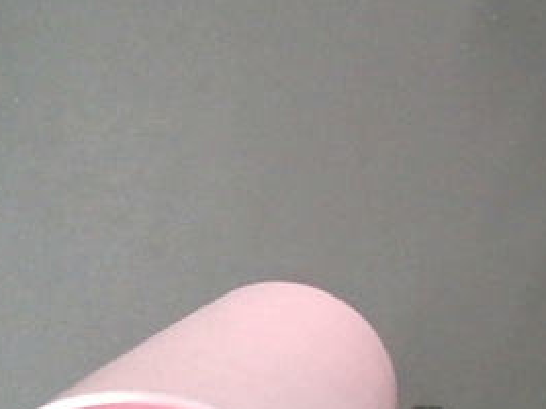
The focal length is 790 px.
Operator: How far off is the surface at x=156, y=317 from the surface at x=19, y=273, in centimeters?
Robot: 10.3cm
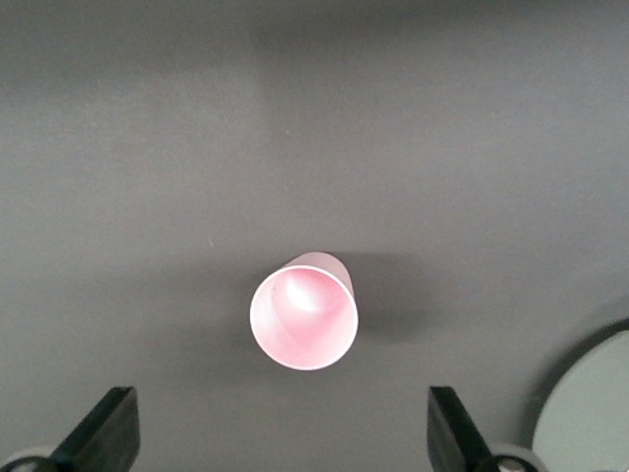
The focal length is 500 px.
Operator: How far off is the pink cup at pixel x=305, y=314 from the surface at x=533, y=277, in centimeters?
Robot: 18.5cm
